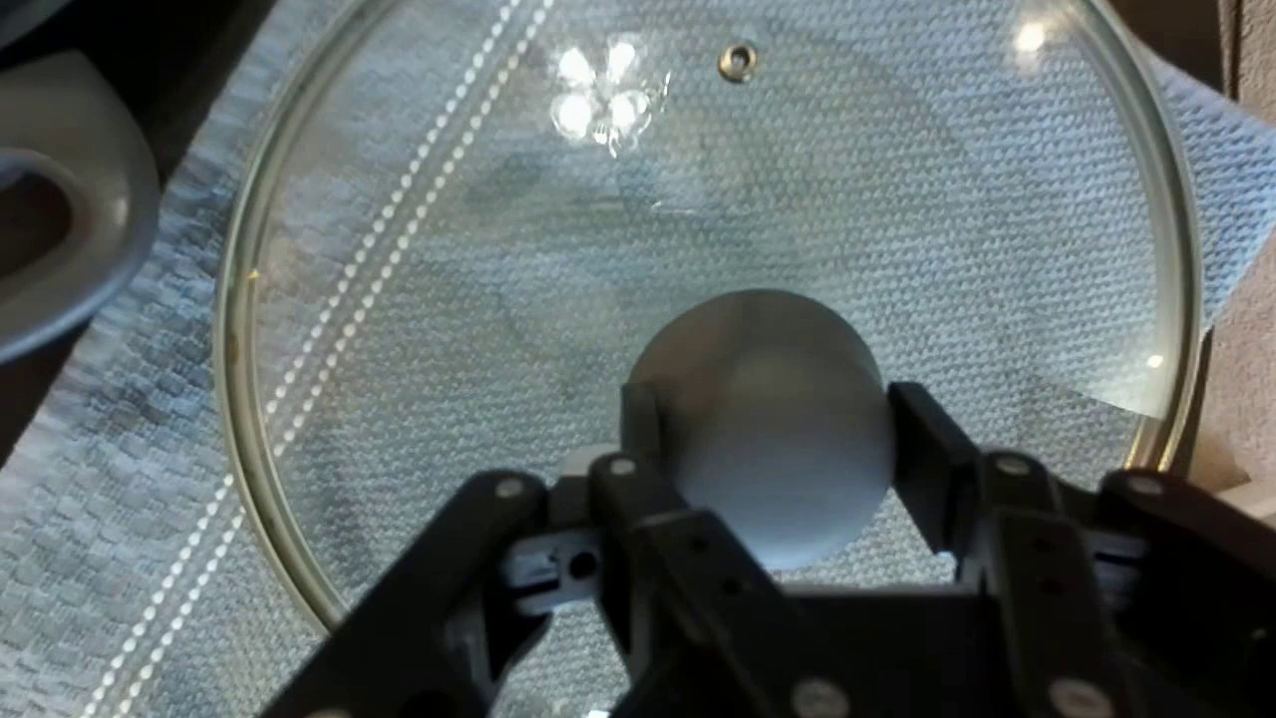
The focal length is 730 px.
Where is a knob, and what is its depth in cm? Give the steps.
Position in the image: (763, 479)
Edge pixels: (664, 327), (878, 505)
Size in the image = √((878 - 664)² + (505 - 327)²) = 278 px
Physical size ≈ 6.2 cm
Distance from the camera = focal length · physical size / size in the image = 730 · 6.2 / 278 = 16.3 cm
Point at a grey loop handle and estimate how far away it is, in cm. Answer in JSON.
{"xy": [91, 199], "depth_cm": 20.3}
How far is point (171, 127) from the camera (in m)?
0.220
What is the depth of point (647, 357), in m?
0.175
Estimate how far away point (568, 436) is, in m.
0.256
